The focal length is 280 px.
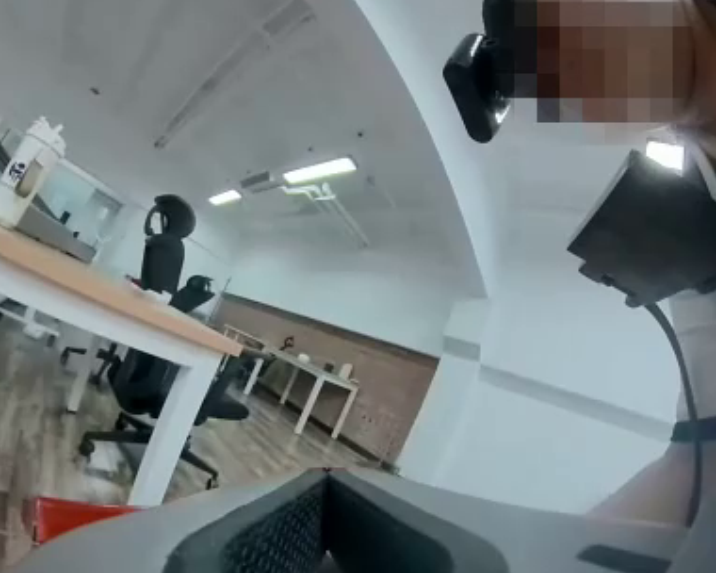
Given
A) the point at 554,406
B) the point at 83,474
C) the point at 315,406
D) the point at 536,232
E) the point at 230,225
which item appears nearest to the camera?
the point at 83,474

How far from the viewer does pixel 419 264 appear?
12.904 ft

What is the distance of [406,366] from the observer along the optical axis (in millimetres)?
3374

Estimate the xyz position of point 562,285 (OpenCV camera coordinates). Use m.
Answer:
(2.156, -0.066, 2.759)

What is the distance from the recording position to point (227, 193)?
15.847 ft

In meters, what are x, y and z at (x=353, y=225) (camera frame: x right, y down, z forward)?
(-0.060, -0.880, 4.115)

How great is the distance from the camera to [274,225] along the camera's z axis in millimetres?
5930

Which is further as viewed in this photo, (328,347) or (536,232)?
(328,347)

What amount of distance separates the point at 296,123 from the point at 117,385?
3.701 metres

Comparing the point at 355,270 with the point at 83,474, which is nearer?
the point at 83,474

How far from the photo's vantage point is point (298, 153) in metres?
4.050

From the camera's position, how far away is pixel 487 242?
263.0cm

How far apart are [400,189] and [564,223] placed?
203.7cm

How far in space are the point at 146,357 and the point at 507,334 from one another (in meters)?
3.048

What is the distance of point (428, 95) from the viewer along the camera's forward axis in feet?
4.975

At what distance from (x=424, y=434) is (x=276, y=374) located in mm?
2572

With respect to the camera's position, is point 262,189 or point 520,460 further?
point 262,189

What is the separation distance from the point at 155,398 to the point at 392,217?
3.980 metres

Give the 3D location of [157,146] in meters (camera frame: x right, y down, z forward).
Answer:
(-4.008, -3.067, 4.889)

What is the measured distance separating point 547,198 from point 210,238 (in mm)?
6695

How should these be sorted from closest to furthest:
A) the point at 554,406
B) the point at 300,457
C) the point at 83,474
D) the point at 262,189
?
1. the point at 83,474
2. the point at 300,457
3. the point at 554,406
4. the point at 262,189

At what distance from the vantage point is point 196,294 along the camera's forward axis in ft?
7.269

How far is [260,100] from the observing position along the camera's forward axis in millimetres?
3334
